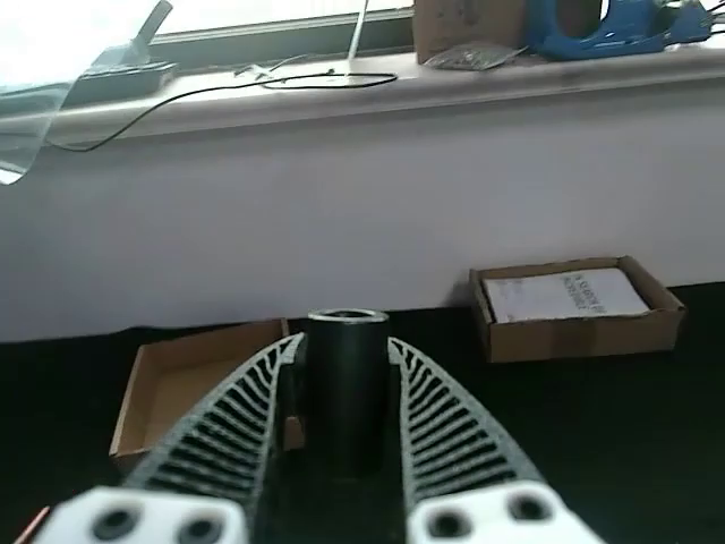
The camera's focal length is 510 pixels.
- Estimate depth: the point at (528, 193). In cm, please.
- 55.3 cm.
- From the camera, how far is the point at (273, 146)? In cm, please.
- 54.6 cm.
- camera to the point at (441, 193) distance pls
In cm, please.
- 55.9 cm.
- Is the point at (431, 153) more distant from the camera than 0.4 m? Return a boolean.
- True
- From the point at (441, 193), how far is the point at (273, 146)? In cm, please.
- 18.6 cm.
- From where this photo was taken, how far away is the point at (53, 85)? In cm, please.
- 51.1 cm.
